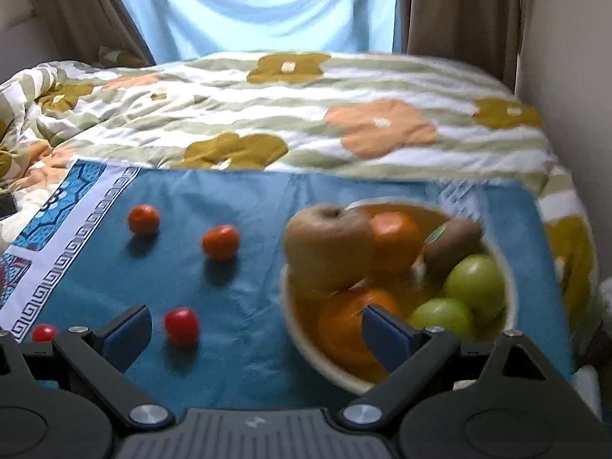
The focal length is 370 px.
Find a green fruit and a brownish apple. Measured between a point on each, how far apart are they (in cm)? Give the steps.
Green fruit: pixel (448, 313), depth ~ 22.6 cm
Brownish apple: pixel (328, 241), depth ~ 25.2 cm
Gap in the image plane ~ 10.0 cm
Depth gap = 25.2 - 22.6 = 2.6 cm
Distance = sqrt(gap in the image plane**2 + depth gap**2) = sqrt(10.0**2 + 2.6**2) = 10.3 cm
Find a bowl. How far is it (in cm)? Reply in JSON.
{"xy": [302, 309], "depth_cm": 27.5}
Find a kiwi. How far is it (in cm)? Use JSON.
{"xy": [459, 236], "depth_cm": 27.6}
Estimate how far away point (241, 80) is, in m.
1.17
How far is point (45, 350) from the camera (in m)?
0.08
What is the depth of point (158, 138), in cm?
97.4
